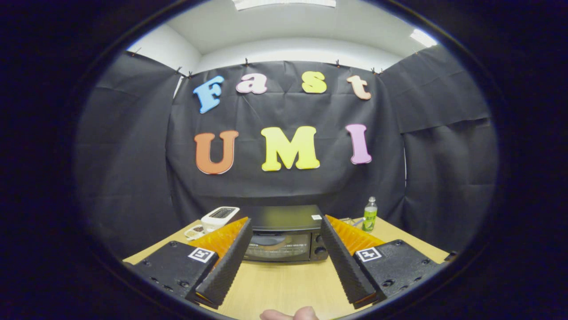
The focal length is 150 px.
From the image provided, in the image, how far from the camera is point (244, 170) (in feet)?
2.733

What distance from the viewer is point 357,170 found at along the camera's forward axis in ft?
2.797

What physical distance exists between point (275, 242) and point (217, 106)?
1.033 metres

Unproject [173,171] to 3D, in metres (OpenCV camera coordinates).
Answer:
(-0.806, 0.047, 0.794)

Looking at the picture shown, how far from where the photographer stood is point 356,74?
0.945 m

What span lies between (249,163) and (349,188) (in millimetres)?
647

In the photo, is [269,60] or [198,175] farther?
[269,60]

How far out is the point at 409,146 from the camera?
2.609 ft

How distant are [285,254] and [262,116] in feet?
2.881

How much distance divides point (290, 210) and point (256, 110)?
751 millimetres

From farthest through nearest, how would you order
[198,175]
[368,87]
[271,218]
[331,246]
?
[368,87] → [198,175] → [271,218] → [331,246]

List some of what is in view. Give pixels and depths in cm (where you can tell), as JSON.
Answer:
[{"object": "toaster oven", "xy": [284, 233], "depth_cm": 36.1}, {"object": "small tray", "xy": [195, 231], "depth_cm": 56.0}, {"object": "green bottle", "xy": [369, 215], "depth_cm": 52.2}, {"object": "worktop", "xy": [284, 284]}]

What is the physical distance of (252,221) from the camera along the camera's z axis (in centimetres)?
42.8

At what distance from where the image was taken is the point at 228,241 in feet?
0.304

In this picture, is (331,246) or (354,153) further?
(354,153)

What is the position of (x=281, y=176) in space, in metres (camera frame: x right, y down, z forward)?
(-0.038, 0.071, 0.839)

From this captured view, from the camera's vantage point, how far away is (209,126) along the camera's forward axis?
2.861 feet

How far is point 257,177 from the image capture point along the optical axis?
83.1 cm
